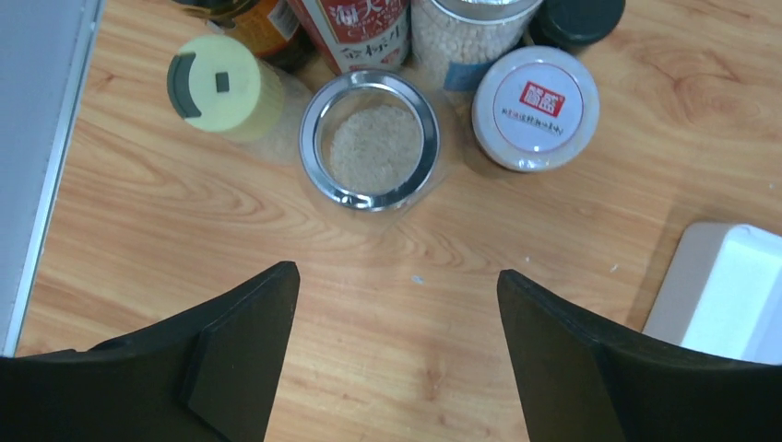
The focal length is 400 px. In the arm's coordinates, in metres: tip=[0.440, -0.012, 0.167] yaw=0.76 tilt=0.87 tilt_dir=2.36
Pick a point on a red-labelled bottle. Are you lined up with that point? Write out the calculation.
Red-labelled bottle: at (355, 28)
Going straight down, the gripper lands at: (405, 249)
Offset right in the picture ≈ -0.022 m
Offset up in the picture ≈ 0.109 m
Picture right, in the arm's axes = (cos(yaw), sin(yaw)) = (cos(0.76), sin(0.76)) = (0.725, 0.689)
Picture up, in the arm's axes = (-sin(yaw), cos(yaw)) = (-0.689, 0.725)
Move = offset right * picture right + offset up * picture up = -0.022 * (0.725, 0.689) + 0.109 * (-0.689, 0.725) = (-0.091, 0.064) m
New position = tip + move = (0.440, -0.012) + (-0.091, 0.064) = (0.349, 0.052) m
Length of the move = sqrt((-0.091)^2 + 0.064^2) = 0.111 m
Lined up (within 0.02 m)? 0.111 >= 0.02, so no
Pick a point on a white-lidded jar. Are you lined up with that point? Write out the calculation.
White-lidded jar: at (535, 108)
Going straight down, the gripper lands at: (405, 249)
Offset right in the picture ≈ 0.065 m
Offset up in the picture ≈ 0.077 m
Picture right, in the arm's axes = (cos(yaw), sin(yaw)) = (cos(0.76), sin(0.76)) = (0.725, 0.689)
Picture up, in the arm's axes = (-sin(yaw), cos(yaw)) = (-0.689, 0.725)
Move = offset right * picture right + offset up * picture up = 0.065 * (0.725, 0.689) + 0.077 * (-0.689, 0.725) = (-0.006, 0.101) m
New position = tip + move = (0.440, -0.012) + (-0.006, 0.101) = (0.434, 0.089) m
Length of the move = sqrt((-0.006)^2 + 0.101^2) = 0.101 m
Lined up (within 0.02 m)? 0.101 >= 0.02, so no
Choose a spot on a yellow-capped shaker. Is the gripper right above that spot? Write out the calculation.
Yellow-capped shaker: at (220, 86)
Going straight down, the gripper lands at: (405, 249)
Offset right in the picture ≈ -0.087 m
Offset up in the picture ≈ 0.083 m
Picture right, in the arm's axes = (cos(yaw), sin(yaw)) = (cos(0.76), sin(0.76)) = (0.725, 0.689)
Picture up, in the arm's axes = (-sin(yaw), cos(yaw)) = (-0.689, 0.725)
Move = offset right * picture right + offset up * picture up = -0.087 * (0.725, 0.689) + 0.083 * (-0.689, 0.725) = (-0.120, 0.000) m
New position = tip + move = (0.440, -0.012) + (-0.120, 0.000) = (0.320, -0.012) m
Length of the move = sqrt((-0.120)^2 + 0.000^2) = 0.120 m
Lined up (within 0.02 m)? 0.120 >= 0.02, so no
